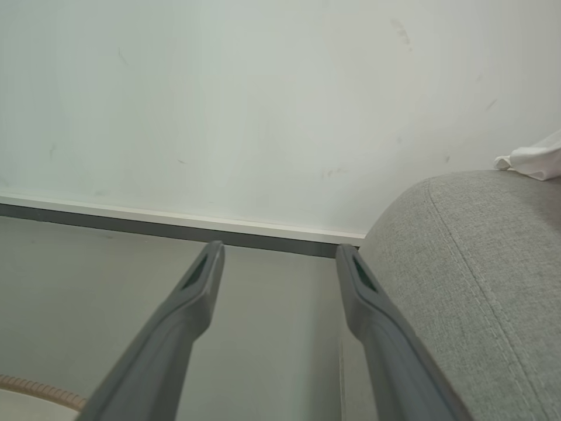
The wall @ 203,88 vs the spot at 391,325: is the first one nearer the camera?
A: No B: Yes
Answer:
A
need distance the spot at 175,90 to the spot at 392,51
A: 1.20 meters B: 0.19 meters C: 0.65 meters D: 0.35 meters
Answer:
D
So how far away from us is the spot at 175,90 in this picture?
A: 1.52 meters B: 0.87 meters C: 0.29 meters D: 0.50 meters
Answer:
D
How far back from the lens is the spot at 297,318?
A: 0.25 meters B: 0.51 meters
Answer:
B
From the camera, how far is the spot at 392,51?
A: 0.43 meters B: 0.28 meters
Answer:
A
How much further away from here is the spot at 298,156 than the spot at 475,177?
A: 0.28 meters B: 0.13 meters
Answer:
A
